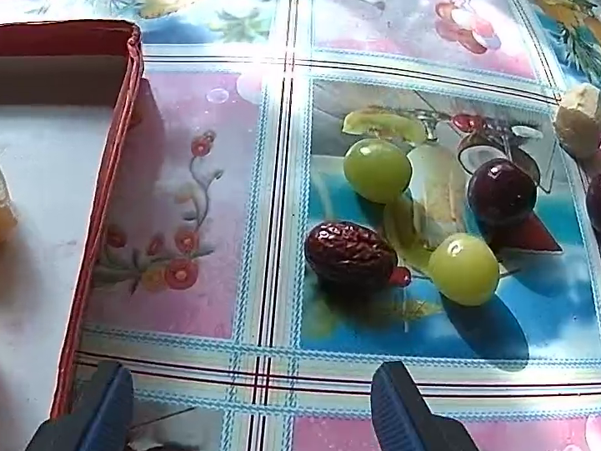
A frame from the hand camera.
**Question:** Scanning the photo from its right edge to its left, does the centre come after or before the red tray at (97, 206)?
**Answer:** before

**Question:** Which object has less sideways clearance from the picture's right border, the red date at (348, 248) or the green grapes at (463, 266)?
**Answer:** the green grapes

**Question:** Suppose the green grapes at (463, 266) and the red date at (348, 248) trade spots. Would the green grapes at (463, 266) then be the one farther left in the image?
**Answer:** yes

